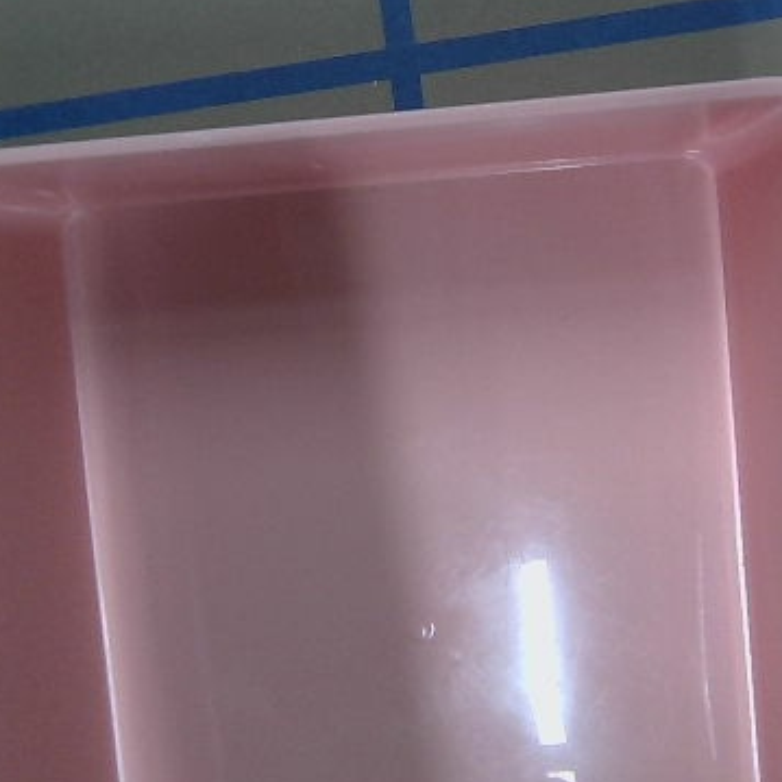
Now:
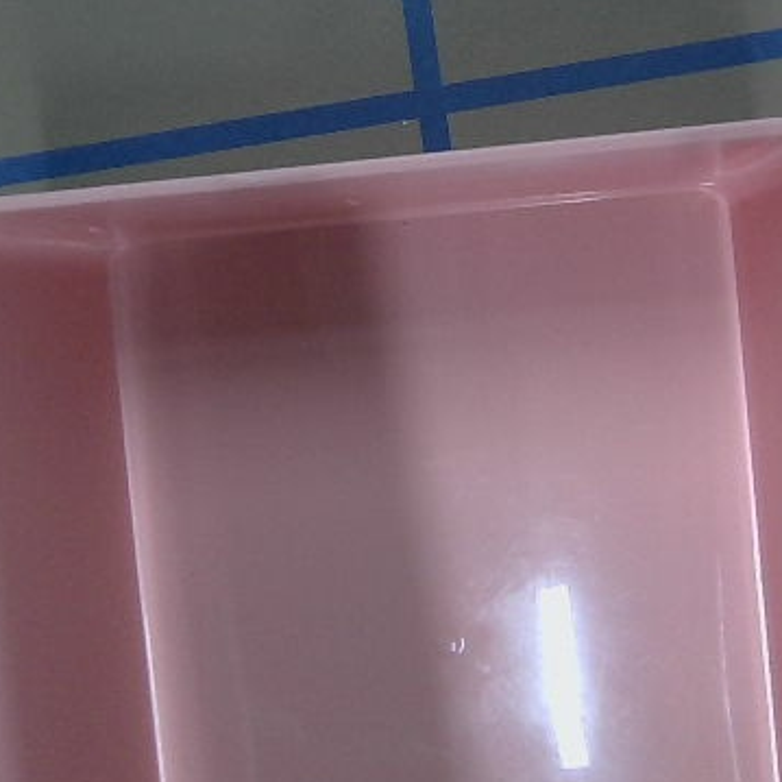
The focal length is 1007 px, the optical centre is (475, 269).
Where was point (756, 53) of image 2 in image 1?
[747, 14]
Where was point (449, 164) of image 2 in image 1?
[421, 127]
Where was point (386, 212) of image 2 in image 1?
[355, 178]
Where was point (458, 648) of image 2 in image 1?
[428, 633]
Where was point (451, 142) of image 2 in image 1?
[425, 104]
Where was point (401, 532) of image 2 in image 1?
[371, 513]
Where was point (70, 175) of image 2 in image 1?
[22, 136]
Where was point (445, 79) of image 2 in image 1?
[419, 38]
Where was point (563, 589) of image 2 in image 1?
[539, 572]
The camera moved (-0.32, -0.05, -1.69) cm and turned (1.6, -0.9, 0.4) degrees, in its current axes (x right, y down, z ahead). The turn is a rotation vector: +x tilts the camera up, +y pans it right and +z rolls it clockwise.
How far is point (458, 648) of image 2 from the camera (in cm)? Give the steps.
In image 1: (428, 633)
Lens distortion: small
Corrected for the turn = (428, 633) rotated by (-1.6, 0.9, -0.4) degrees = (446, 665)
Parallax in y = 665 − 648 = 17 px
Pixels from centre = 665 − 269 = 396 px
Depth = (focal length × move down − pixels from centre × move ahead) ÷ parallax = (1007 × (-0.05) − 396 × (-1.69)) ÷ 17 = (-50.35 − (-669.24)) ÷ 17 = 618.89 ÷ 17 = 36.4 cm
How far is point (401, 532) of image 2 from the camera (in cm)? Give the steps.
In image 1: (371, 513)
Lens distortion: small
Corrected for the turn = (371, 513) rotated by (-1.6, 0.9, -0.4) degrees = (388, 543)
Parallax in x = 388 − 401 = -13 px
Pixels from centre = 388 − 475 = -87 px
Depth = (focal length × move right − pixels from centre × move ahead) ÷ parallax = (1007 × (-0.32) − (-87) × (-1.69)) ÷ (-13) = (-322.24 − 147.03) ÷ (-13) = -469.27 ÷ (-13) = 36.1 cm
